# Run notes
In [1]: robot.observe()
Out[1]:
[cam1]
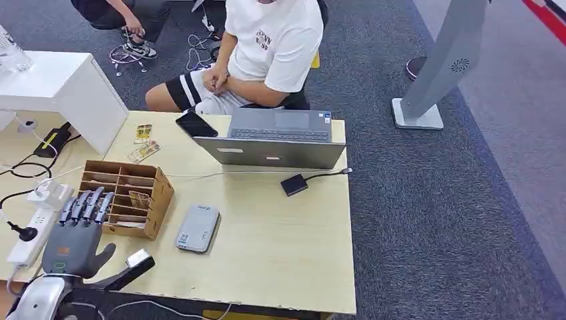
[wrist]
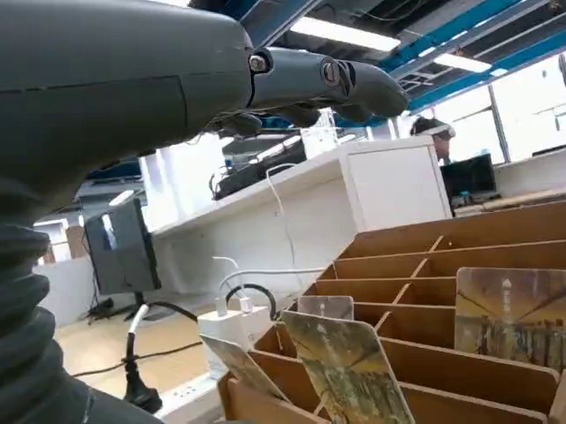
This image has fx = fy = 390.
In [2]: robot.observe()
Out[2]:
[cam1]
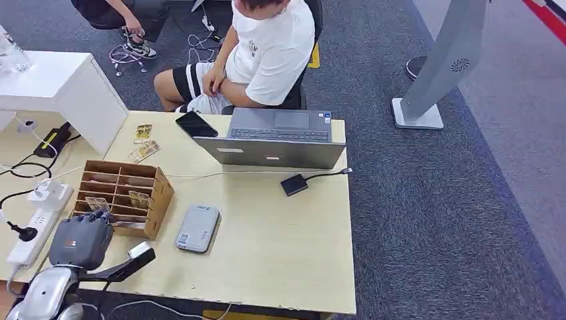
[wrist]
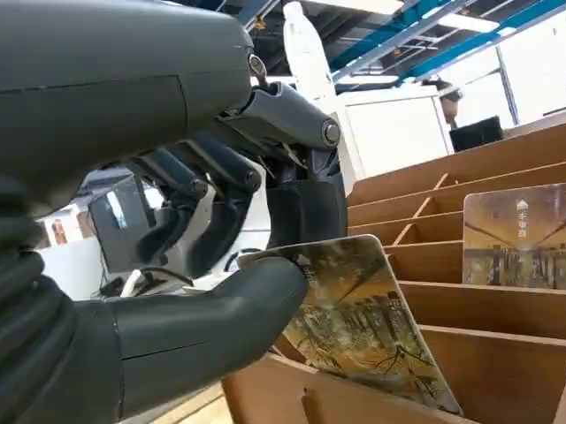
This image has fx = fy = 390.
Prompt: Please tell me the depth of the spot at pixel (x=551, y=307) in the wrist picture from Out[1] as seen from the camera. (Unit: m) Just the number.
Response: 0.169

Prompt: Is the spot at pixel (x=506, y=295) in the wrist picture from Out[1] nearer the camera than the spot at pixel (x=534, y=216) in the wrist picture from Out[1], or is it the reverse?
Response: spot at pixel (x=506, y=295) in the wrist picture from Out[1]

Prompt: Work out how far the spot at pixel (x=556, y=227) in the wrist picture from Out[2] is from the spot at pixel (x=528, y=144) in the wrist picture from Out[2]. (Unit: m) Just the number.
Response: 0.097

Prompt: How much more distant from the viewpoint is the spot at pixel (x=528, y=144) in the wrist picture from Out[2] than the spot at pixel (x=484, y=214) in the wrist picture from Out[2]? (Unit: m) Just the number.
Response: 0.042

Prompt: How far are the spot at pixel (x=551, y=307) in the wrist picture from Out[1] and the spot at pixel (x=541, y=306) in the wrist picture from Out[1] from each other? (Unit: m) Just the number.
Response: 0.005

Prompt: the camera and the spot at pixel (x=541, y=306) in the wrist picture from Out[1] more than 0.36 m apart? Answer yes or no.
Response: No

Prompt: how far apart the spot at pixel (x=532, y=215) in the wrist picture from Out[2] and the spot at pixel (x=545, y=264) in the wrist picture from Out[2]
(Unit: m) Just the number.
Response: 0.022

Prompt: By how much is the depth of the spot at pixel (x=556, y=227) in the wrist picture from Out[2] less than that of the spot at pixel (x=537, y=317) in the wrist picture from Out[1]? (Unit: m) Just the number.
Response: 0.023

